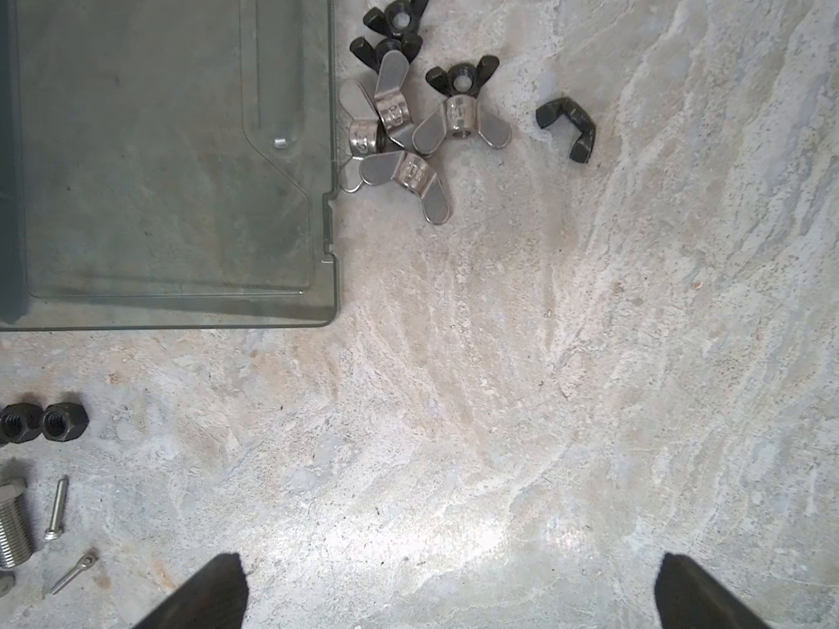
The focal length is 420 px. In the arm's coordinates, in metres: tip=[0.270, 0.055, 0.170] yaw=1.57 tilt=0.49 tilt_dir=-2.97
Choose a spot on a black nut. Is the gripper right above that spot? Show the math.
Black nut: at (64, 422)
Going straight down, the gripper lands at: (468, 428)
Offset right in the picture ≈ -0.259 m
Offset up in the picture ≈ 0.002 m
Picture right, in the arm's axes = (cos(yaw), sin(yaw)) = (cos(1.57), sin(1.57)) = (0.001, 1.000)
Picture up, in the arm's axes = (-sin(yaw), cos(yaw)) = (-1.000, 0.001)
Move = offset right * picture right + offset up * picture up = -0.259 * (0.001, 1.000) + 0.002 * (-1.000, 0.001) = (-0.002, -0.259) m
Target = tip + move = (0.270, 0.055) + (-0.002, -0.259) = (0.268, -0.204) m
Distance to move = sqrt((-0.002)^2 + (-0.259)^2) = 0.259 m
Lined up (within 0.02 m)? 0.259 >= 0.02, so no
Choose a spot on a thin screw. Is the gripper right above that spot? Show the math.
Thin screw: at (51, 535)
Going straight down, the gripper lands at: (468, 428)
Offset right in the picture ≈ -0.266 m
Offset up in the picture ≈ -0.064 m
Picture right, in the arm's axes = (cos(yaw), sin(yaw)) = (cos(1.57), sin(1.57)) = (0.001, 1.000)
Picture up, in the arm's axes = (-sin(yaw), cos(yaw)) = (-1.000, 0.001)
Move = offset right * picture right + offset up * picture up = -0.266 * (0.001, 1.000) + (-0.064) * (-1.000, 0.001) = (0.064, -0.266) m
Target = tip + move = (0.270, 0.055) + (0.064, -0.266) = (0.334, -0.211) m
Distance to move = sqrt(0.064^2 + (-0.266)^2) = 0.274 m
Lined up (within 0.02 m)? 0.274 >= 0.02, so no
